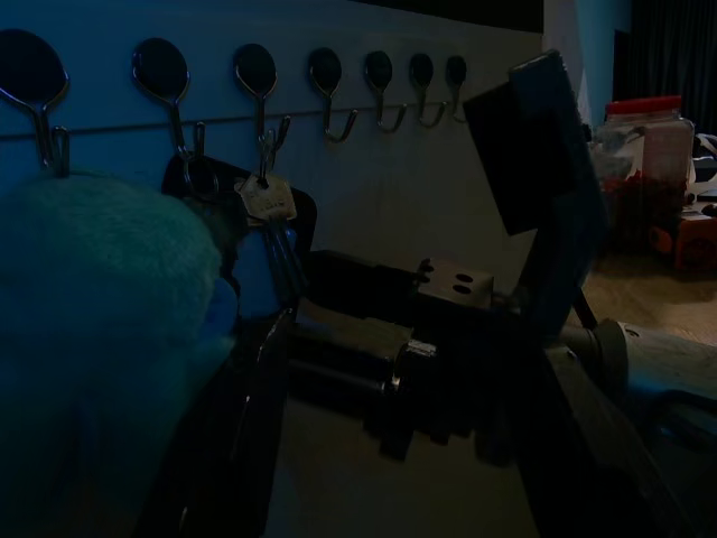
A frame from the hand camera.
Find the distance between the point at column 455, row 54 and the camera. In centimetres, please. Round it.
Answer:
Roughly 29 cm from the viewpoint.
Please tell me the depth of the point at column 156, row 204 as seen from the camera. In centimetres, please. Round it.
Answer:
That's 12 cm.
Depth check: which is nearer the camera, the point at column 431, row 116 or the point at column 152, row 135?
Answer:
The closer one is the point at column 152, row 135.
